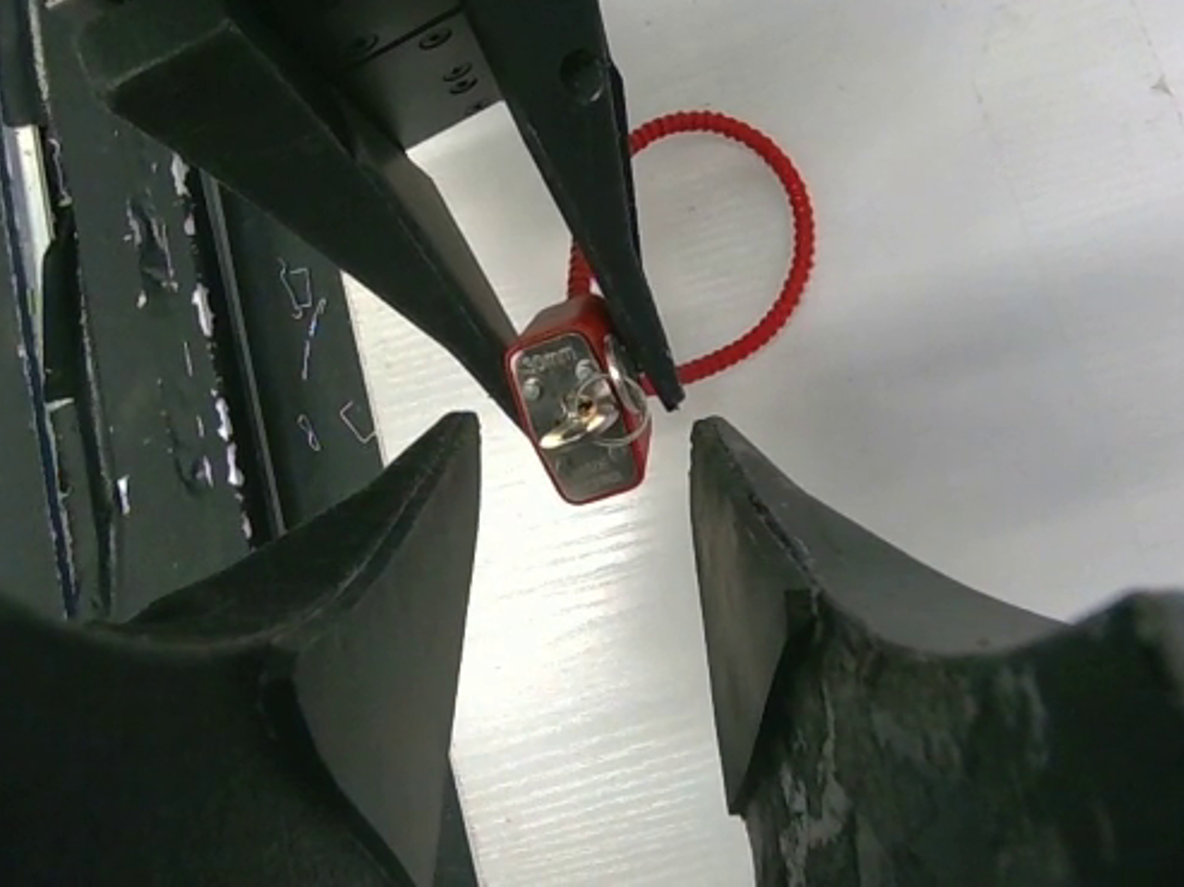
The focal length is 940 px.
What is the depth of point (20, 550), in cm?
28.2
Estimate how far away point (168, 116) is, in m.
0.126
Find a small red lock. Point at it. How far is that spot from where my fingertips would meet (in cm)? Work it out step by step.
Where the fingertips would meet: pixel (584, 439), depth ≈ 14.9 cm
Small red lock: pixel (571, 377), depth ≈ 16.8 cm
Ahead = object depth − fingertip depth = 16.8 − 14.9 = 1.9 cm
Right of the fingertips ≈ -0.2 cm
Down from the fingertips ≈ -0.9 cm
Straight-line distance = √(ahead² + right² + down²) = √(1.9² + (-0.2)² + (-0.9)²) = 2.1 cm
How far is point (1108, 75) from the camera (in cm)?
25.5
